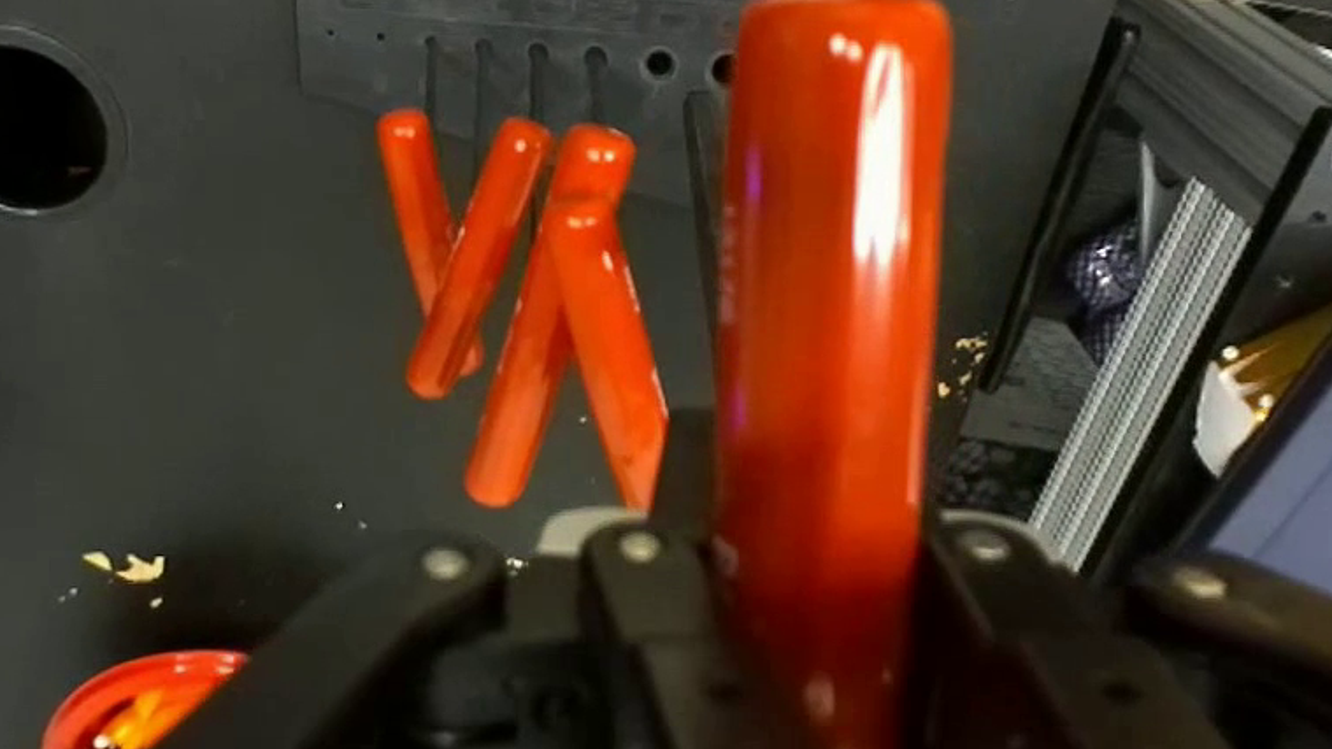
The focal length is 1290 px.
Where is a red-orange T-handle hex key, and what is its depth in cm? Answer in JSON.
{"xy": [830, 239], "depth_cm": 12.3}
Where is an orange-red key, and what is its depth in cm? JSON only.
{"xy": [525, 142], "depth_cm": 30.3}
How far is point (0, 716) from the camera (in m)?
0.710
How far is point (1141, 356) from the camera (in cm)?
54.2
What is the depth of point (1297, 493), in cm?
46.6
